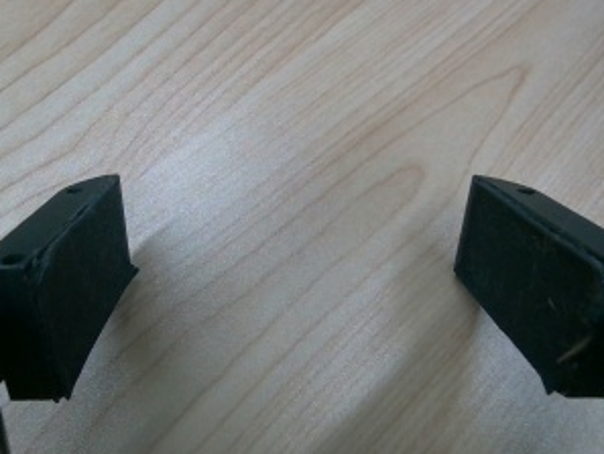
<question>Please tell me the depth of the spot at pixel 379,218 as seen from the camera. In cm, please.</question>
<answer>I'd estimate 11.5 centimetres.</answer>
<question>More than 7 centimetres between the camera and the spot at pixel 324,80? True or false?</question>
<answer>True.</answer>
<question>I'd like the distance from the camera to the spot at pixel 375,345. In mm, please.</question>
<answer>Maybe 104 millimetres.</answer>
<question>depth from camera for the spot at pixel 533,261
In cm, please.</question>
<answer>Maybe 8.1 centimetres.</answer>
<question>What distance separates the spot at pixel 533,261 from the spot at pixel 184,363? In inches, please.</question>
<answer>About 2.9 inches, straight-line.</answer>
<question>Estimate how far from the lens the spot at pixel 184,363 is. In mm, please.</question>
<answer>It's about 98 millimetres away.</answer>
